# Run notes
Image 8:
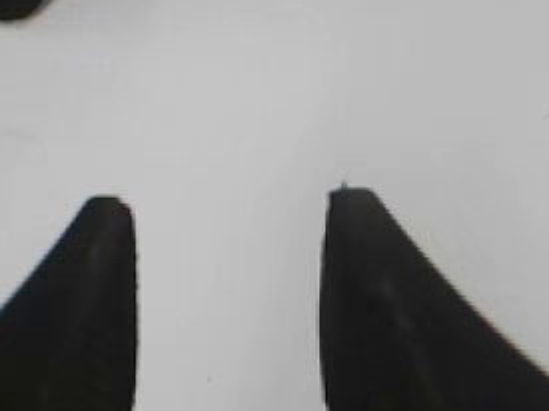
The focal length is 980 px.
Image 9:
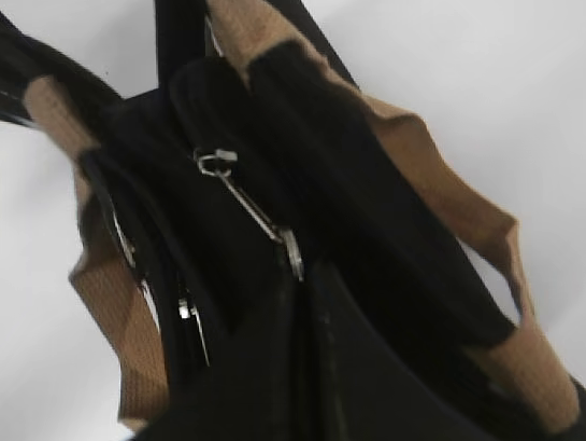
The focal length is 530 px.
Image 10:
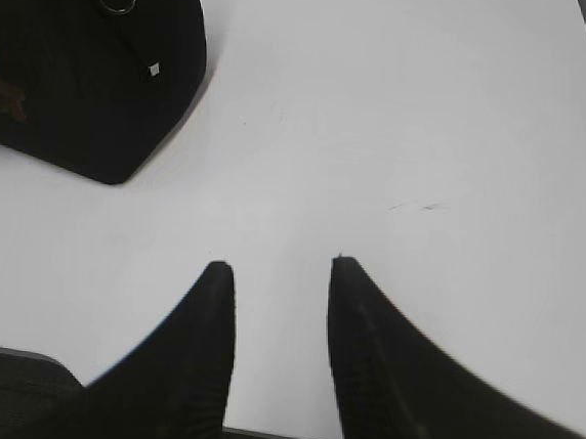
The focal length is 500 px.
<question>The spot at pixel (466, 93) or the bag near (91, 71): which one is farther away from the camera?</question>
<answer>The spot at pixel (466, 93).</answer>
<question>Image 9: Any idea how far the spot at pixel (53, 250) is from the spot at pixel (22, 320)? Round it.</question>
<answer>4 cm.</answer>
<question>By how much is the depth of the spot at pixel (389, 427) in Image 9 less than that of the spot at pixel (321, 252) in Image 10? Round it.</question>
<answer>32 cm.</answer>
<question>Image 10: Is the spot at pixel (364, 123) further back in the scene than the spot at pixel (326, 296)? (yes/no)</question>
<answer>Yes.</answer>
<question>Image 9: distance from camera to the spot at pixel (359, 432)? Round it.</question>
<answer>6 cm.</answer>
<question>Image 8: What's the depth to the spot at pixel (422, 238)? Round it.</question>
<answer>37 cm.</answer>
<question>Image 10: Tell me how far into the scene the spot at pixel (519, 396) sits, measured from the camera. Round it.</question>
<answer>34 cm.</answer>
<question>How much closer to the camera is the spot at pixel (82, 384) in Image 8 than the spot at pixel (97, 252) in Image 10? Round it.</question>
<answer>29 cm.</answer>
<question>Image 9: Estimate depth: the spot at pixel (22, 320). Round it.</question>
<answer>33 cm.</answer>
